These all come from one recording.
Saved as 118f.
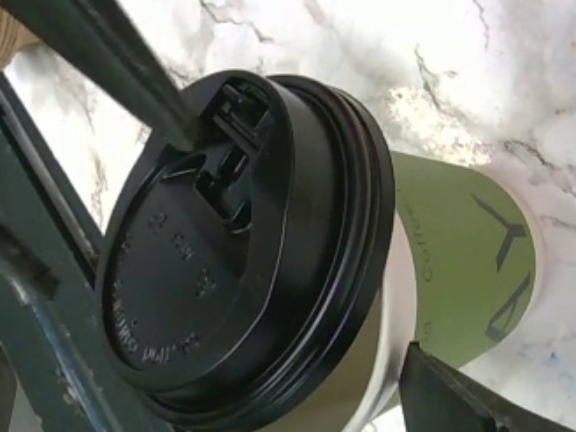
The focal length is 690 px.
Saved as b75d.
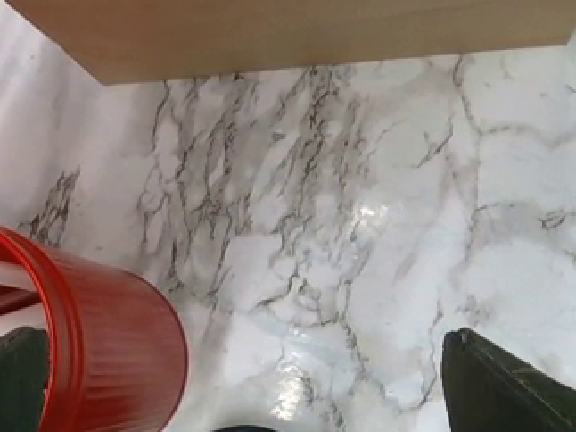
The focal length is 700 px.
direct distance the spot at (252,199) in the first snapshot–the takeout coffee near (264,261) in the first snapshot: 1.5 cm
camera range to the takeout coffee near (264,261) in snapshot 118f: 13.1 cm
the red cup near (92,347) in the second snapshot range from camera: 26.0 cm
